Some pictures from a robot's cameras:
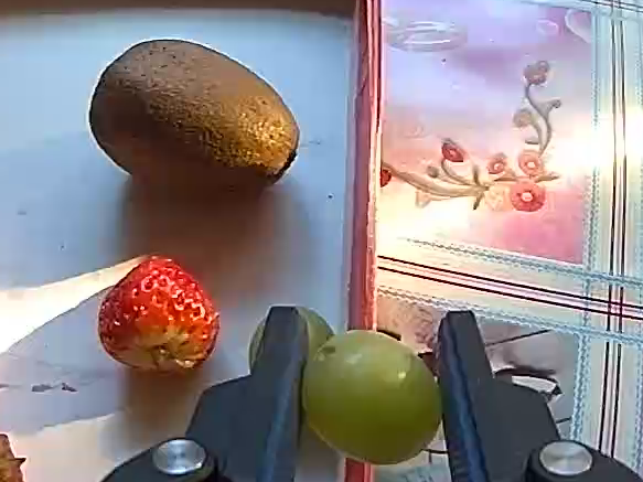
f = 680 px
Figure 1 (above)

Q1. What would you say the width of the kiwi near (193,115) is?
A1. About 6.0 centimetres.

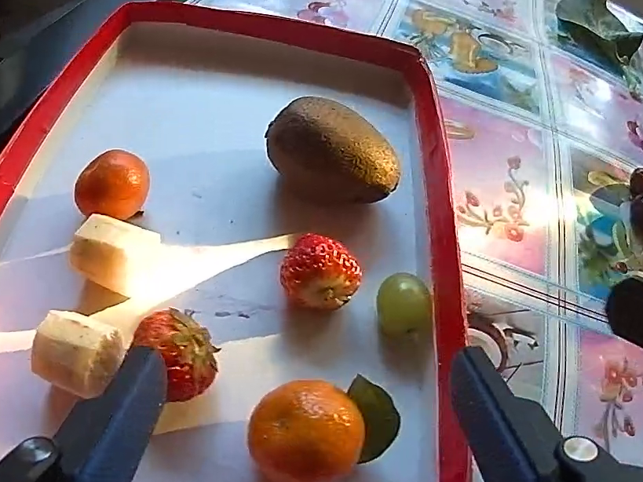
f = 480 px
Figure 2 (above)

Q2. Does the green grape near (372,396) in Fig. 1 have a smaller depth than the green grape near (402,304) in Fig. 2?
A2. Yes.

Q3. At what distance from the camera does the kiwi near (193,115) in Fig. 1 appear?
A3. About 18.0 centimetres.

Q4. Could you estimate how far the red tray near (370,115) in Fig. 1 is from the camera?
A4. About 19.2 centimetres.

